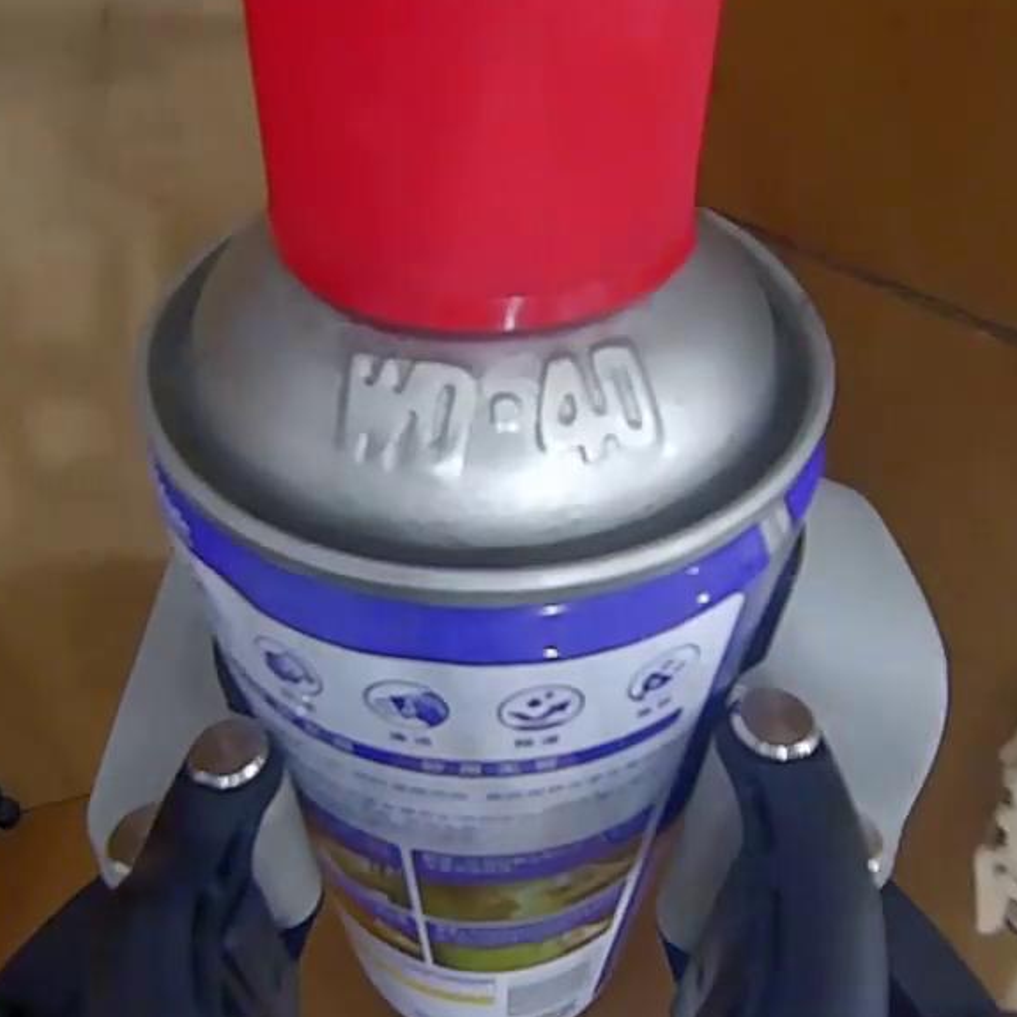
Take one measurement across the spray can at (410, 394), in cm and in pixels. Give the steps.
Actual size ≈ 6.0 cm
Edge pixels: (141, 348), (817, 464)
Size in pixels = √((817 − 141)² + (464 − 348)²) = 686 px
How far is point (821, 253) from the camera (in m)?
0.136
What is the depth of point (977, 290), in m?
0.103
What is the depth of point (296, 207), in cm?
6.2
